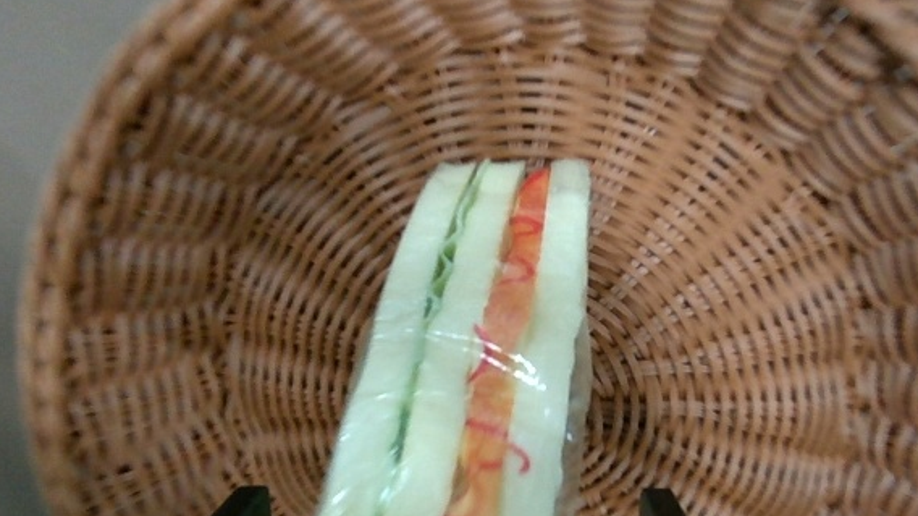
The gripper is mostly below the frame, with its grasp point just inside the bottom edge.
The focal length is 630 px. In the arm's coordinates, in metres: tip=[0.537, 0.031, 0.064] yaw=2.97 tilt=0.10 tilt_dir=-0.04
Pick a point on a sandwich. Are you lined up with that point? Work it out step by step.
Sandwich: at (471, 435)
Where the gripper would land: (460, 497)
Error right in the image ≈ 0.007 m
Error up in the image ≈ 0.028 m
Image right, in the arm's axes = (cos(yaw), sin(yaw)) = (cos(2.97), sin(2.97)) = (-0.985, 0.171)
Image up, in the arm's axes = (-sin(yaw), cos(yaw)) = (-0.171, -0.985)
Move = error right × image right + error up × image up = 0.007 × (-0.985, 0.171) + 0.028 × (-0.171, -0.985) = (-0.012, -0.026) m
Goal = tip + move = (0.537, 0.031) + (-0.012, -0.026) = (0.525, 0.005) m
Distance to move = √((-0.012)² + (-0.026)²) = 0.029 m
Lined up (within 0.02 m)? 0.029 ≥ 0.02, so no
